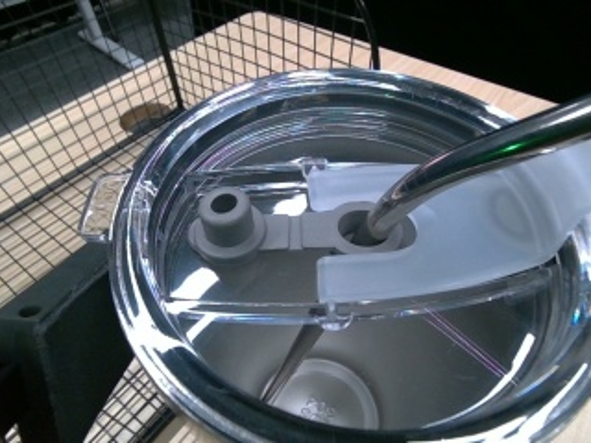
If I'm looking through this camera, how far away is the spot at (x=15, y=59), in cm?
173.3 centimeters.
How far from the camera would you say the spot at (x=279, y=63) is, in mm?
444 millimeters.
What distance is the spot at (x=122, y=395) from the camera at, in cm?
21.5 centimeters.
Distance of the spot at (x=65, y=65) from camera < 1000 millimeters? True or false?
False.
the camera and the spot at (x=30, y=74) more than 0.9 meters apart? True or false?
True.
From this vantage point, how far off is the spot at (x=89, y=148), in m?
0.360 meters.
